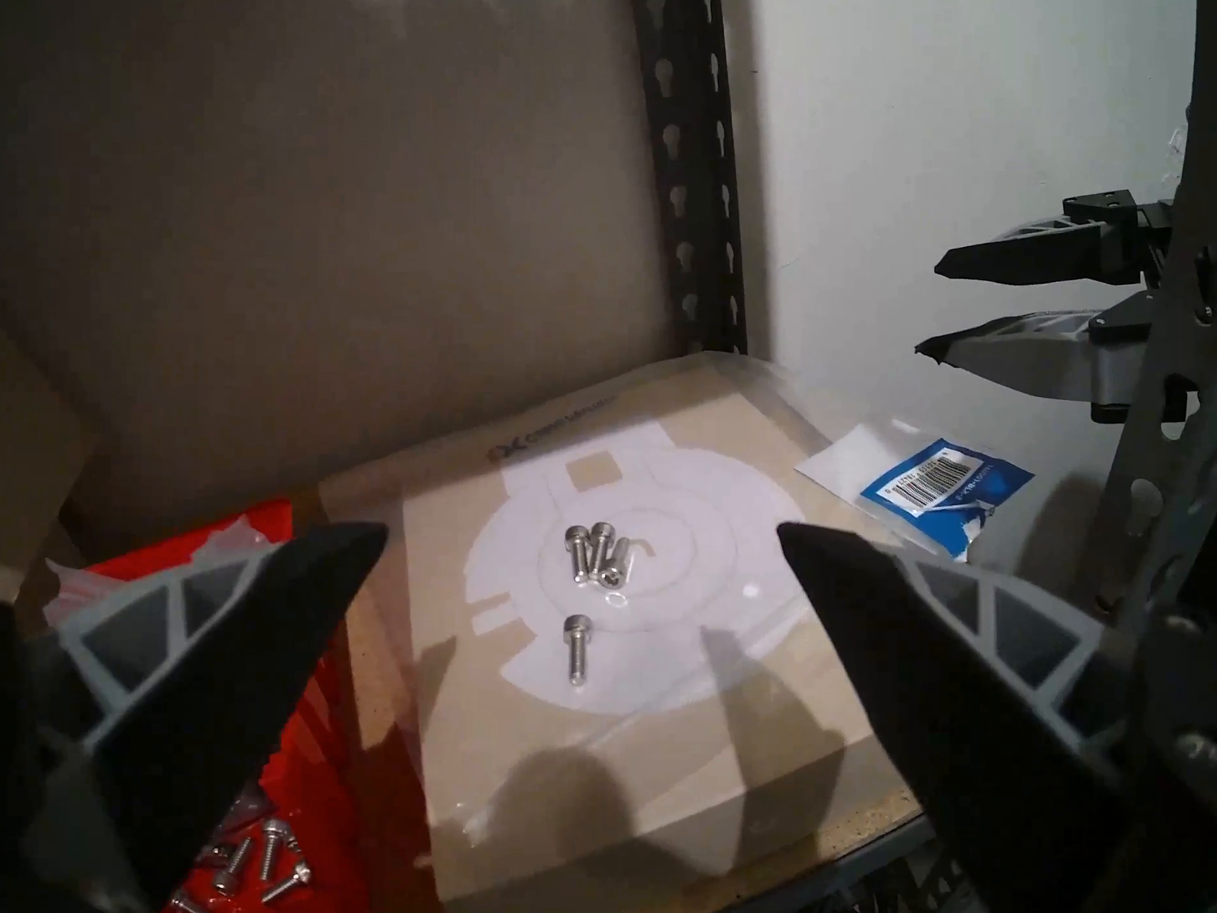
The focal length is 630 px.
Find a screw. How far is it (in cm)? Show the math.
Pixel: (578, 627)
Opposite edges: (571, 683), (579, 614)
Size in pixels = √((579 - 571)² + (683 - 614)²) = 69 px
Real size ≈ 2.2 cm
Distance from the camera = focal length · real size / size in pixels = 630 · 2.2 / 69 = 20.1 cm
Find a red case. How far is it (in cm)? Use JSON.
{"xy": [302, 779], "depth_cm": 15.4}
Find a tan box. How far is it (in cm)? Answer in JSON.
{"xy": [710, 739], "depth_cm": 17.0}
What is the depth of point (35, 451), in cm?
27.2
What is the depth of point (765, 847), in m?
0.172
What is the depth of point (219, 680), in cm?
7.0
